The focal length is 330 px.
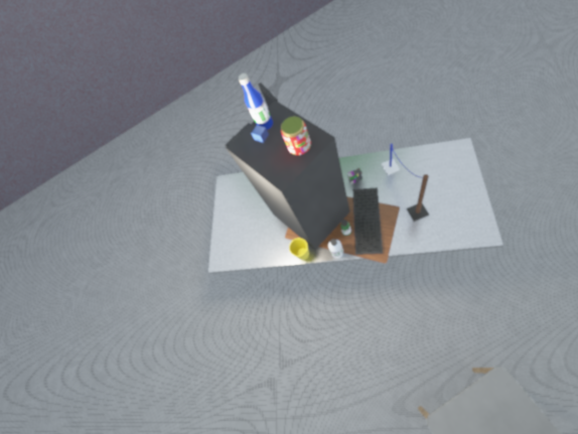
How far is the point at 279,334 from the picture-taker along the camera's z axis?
7.275 ft

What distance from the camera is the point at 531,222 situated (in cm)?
209.7

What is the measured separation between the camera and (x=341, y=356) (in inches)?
81.32

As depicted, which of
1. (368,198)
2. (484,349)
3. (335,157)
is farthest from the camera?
(484,349)

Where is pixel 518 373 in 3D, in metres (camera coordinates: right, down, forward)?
(1.273, 0.867, 1.803)

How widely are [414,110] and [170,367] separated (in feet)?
8.762

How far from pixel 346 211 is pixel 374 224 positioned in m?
0.148

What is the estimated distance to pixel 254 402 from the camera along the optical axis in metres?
2.091

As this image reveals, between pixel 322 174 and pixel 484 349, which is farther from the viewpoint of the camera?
pixel 484 349

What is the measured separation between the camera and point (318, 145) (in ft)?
3.811

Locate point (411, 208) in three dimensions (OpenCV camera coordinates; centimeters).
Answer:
(60.6, -4.0, 161.9)

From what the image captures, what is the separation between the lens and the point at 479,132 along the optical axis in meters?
2.440

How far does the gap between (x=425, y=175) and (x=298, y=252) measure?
715mm

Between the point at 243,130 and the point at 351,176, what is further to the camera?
the point at 351,176

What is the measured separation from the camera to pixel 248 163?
1.206 m

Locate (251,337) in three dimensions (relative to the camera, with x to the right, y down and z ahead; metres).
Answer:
(-0.254, 0.818, 2.257)

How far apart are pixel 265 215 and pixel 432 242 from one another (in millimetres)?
866

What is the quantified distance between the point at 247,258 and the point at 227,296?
0.793 meters

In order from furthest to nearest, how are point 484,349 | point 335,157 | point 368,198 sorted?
1. point 484,349
2. point 368,198
3. point 335,157

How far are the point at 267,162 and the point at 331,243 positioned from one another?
1.728 ft

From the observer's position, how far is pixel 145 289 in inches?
102.98

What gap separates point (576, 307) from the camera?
6.078ft

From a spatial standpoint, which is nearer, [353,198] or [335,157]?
[335,157]
